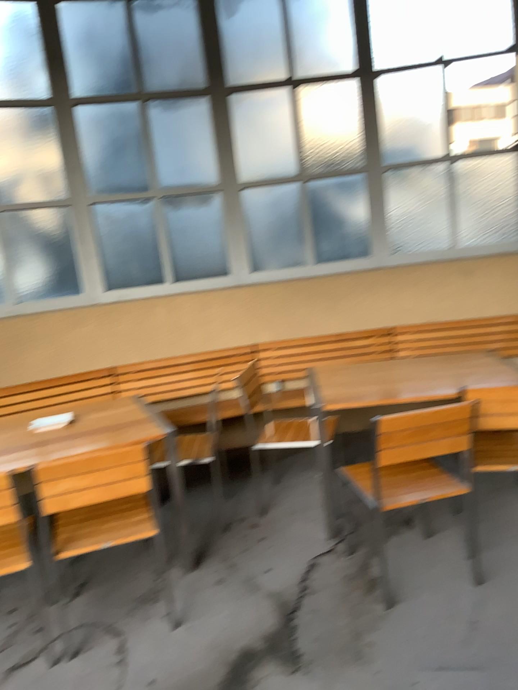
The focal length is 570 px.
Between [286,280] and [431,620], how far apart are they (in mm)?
2736

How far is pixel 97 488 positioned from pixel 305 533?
1333 millimetres

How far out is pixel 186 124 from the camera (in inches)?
171

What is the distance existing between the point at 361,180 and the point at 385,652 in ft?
11.1

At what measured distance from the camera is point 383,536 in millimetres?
2939

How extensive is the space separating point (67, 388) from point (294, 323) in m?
1.75

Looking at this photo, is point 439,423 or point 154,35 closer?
point 439,423

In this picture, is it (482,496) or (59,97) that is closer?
(482,496)

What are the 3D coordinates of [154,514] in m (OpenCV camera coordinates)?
(-0.64, 1.10, 3.54)

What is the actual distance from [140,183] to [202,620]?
3105 mm

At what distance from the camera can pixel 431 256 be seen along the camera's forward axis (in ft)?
14.8

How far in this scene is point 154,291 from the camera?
4418 millimetres

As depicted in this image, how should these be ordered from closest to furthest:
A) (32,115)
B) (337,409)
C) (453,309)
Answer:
(337,409), (32,115), (453,309)

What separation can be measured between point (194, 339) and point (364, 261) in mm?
1486

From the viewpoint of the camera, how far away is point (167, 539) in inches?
126

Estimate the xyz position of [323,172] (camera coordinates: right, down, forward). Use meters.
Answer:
(0.52, -1.29, 4.48)

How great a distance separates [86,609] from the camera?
2.64 meters

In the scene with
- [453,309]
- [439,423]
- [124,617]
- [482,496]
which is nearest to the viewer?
[439,423]

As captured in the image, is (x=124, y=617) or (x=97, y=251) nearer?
(x=124, y=617)

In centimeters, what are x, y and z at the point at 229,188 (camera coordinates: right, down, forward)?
(-22, -116, 446)

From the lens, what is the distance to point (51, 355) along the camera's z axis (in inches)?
162

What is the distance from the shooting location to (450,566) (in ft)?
8.77

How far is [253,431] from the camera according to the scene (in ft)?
11.6
